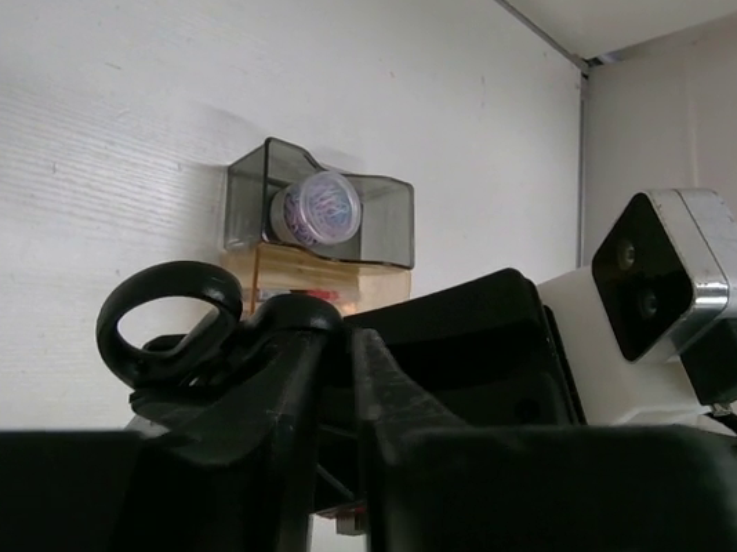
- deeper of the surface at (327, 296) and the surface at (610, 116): The surface at (610, 116).
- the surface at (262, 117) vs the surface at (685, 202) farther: The surface at (262, 117).
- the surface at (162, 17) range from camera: 40.5 centimeters.
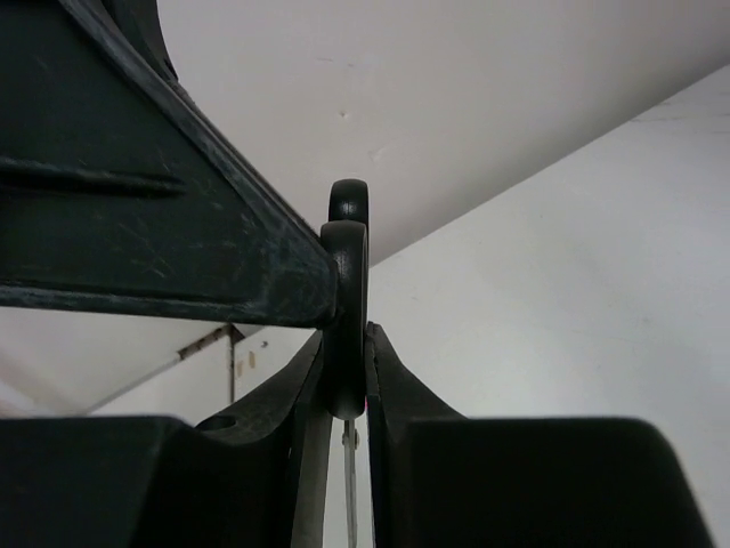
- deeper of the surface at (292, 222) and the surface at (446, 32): The surface at (446, 32).
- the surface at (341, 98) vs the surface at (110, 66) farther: The surface at (341, 98).
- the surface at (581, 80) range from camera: 53.5 centimeters.
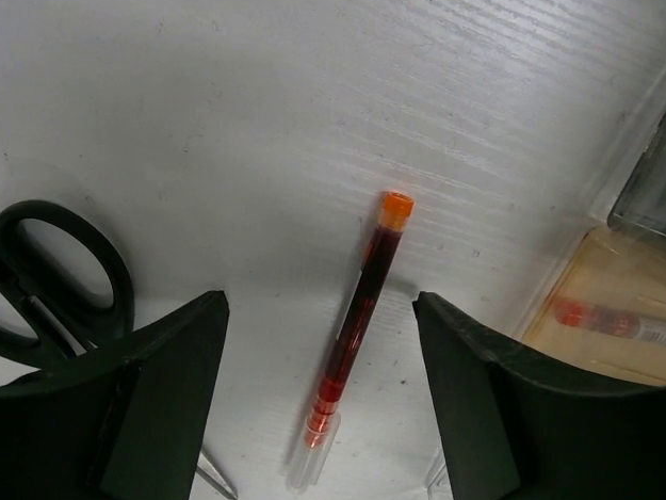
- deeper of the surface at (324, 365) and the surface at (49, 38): The surface at (324, 365).
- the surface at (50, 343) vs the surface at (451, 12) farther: The surface at (50, 343).
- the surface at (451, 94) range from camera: 12.6 centimeters.
